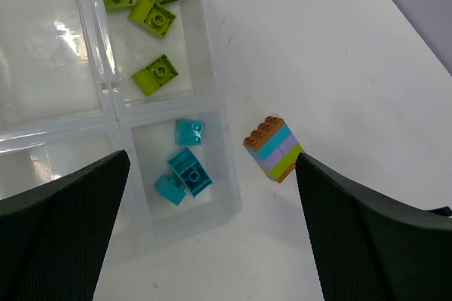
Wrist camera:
If I put my fingers on the left side of the orange brick at x=266, y=130, from the camera's view, are they between the orange brick at x=266, y=130 and the small teal brick at x=171, y=189? -> Yes
If I tell someone standing where the camera is to look right of the small teal brick at x=171, y=189 to find the orange brick at x=266, y=130, is that correct advice? -> Yes
After applying np.flipud to the image, which would appear lower, the orange brick at x=266, y=130 or the small teal brick at x=171, y=189? -> The orange brick
